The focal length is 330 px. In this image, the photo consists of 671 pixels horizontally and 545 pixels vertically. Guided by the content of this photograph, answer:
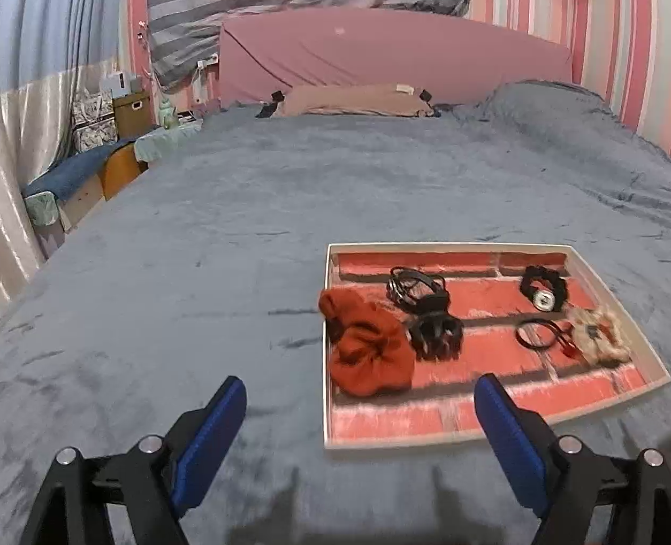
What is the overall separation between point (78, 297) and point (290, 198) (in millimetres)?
378

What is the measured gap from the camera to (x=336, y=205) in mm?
531

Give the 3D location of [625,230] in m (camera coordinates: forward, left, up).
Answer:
(0.473, -0.583, 0.094)

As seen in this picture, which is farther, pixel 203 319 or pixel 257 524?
pixel 203 319

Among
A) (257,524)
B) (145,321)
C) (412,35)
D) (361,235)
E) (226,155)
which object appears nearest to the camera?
(257,524)

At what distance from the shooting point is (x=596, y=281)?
310 mm

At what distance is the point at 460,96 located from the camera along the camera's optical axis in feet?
4.739

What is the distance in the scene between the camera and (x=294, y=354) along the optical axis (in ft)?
0.936

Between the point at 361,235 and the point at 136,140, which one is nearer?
the point at 361,235

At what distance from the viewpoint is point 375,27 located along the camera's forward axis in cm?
132.5

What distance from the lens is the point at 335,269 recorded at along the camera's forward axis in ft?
1.253

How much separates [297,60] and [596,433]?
1.777 m

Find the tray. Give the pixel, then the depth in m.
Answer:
[614,306], 0.278 m

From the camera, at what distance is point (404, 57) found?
1.388m

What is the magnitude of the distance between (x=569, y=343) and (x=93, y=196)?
187.0 centimetres

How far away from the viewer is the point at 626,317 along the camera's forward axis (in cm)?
25.6

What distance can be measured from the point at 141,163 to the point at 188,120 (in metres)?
0.356

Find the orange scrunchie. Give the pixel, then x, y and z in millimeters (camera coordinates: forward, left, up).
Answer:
[368, 349], at (243, -25, -58)

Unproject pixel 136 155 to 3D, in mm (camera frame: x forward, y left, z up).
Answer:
(1435, 1056, 619)
